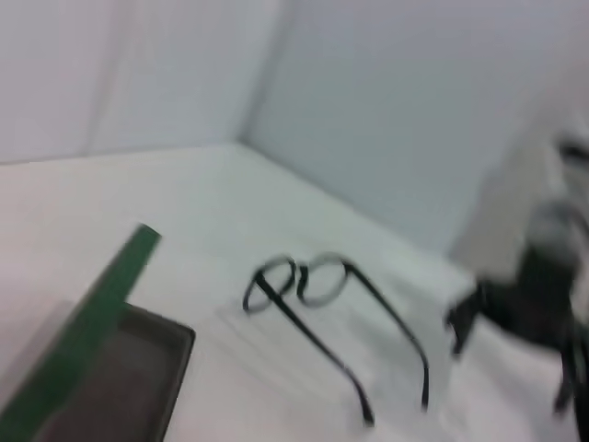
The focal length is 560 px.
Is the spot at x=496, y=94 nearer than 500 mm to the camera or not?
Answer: no
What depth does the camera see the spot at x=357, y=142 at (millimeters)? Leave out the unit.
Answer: 894
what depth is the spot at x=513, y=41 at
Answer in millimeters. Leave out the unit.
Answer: 779
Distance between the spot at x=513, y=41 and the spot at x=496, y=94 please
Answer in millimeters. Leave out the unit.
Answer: 72
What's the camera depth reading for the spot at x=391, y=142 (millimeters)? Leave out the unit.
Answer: 874
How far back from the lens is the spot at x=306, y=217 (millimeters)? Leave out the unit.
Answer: 779
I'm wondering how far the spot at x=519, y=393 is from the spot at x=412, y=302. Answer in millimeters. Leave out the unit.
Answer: 150
